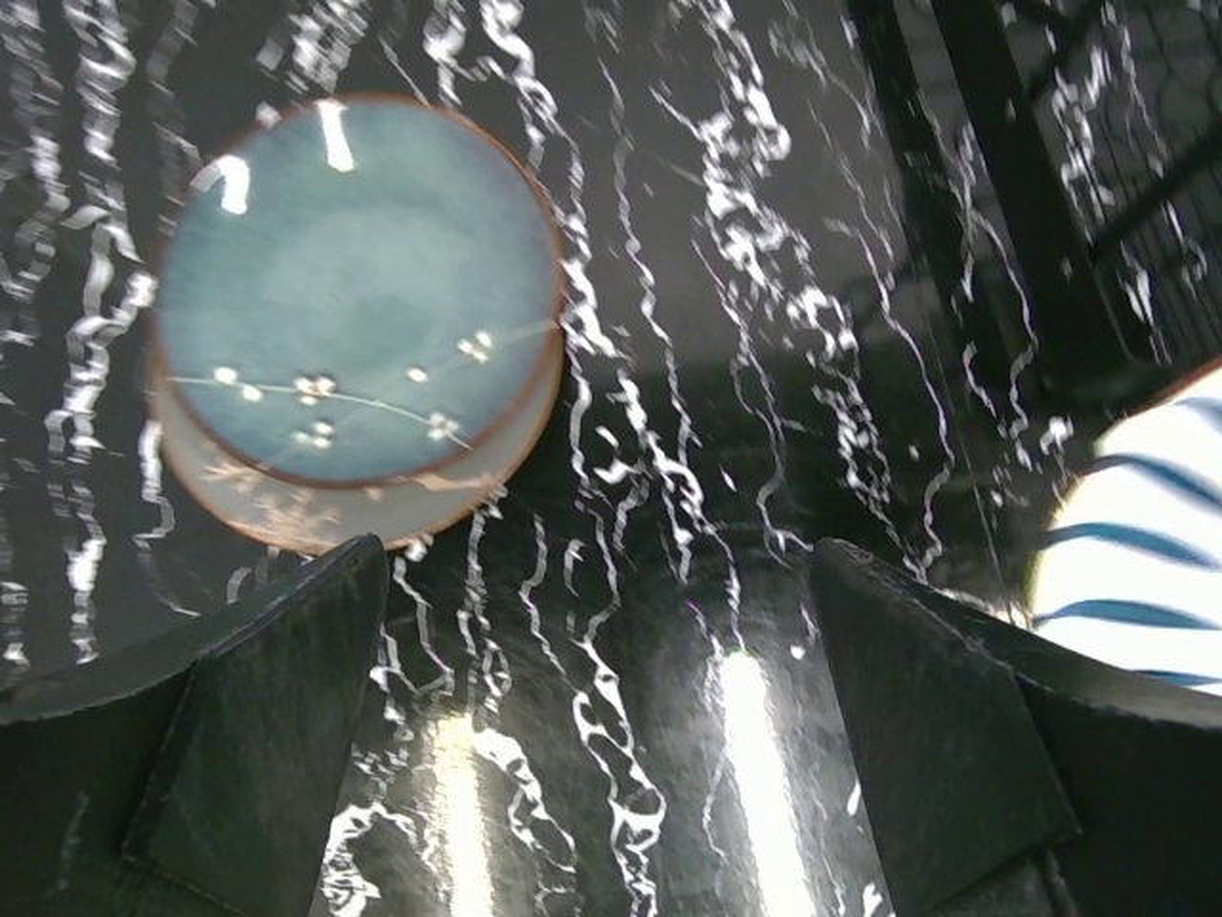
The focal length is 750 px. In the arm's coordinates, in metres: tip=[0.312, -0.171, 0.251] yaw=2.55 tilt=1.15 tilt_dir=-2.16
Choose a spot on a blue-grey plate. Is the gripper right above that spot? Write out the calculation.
Blue-grey plate: pixel (358, 291)
Spot straight below the gripper: (607, 637)
Gap right in the picture: about -0.135 m
Gap up in the picture: about 0.178 m
Picture right, in the arm's axes = (cos(yaw), sin(yaw)) = (cos(2.55), sin(2.55)) = (-0.830, 0.558)
Picture up, in the arm's axes = (-sin(yaw), cos(yaw)) = (-0.558, -0.830)
Move = gap right * picture right + gap up * picture up = -0.135 * (-0.830, 0.558) + 0.178 * (-0.558, -0.830) = (0.013, -0.223) m
Goal = tip + move = (0.312, -0.171) + (0.013, -0.223) = (0.325, -0.394) m
Distance to move = sqrt(0.013^2 + (-0.223)^2) = 0.223 m
Lined up (within 0.02 m)? 0.223 >= 0.02, so no
